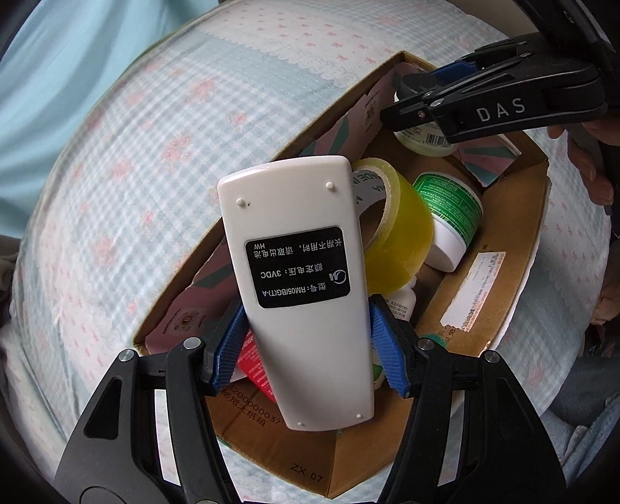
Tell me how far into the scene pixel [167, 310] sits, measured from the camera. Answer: I'd estimate 124 millimetres.
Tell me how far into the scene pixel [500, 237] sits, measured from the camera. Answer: I'd estimate 141 millimetres.
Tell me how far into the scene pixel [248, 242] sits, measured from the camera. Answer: I'd estimate 94 millimetres.
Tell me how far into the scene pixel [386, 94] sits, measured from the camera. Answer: I'd estimate 172 millimetres.
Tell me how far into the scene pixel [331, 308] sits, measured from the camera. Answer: I'd estimate 97 millimetres.
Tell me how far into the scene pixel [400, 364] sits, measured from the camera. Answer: I'd estimate 68 millimetres.
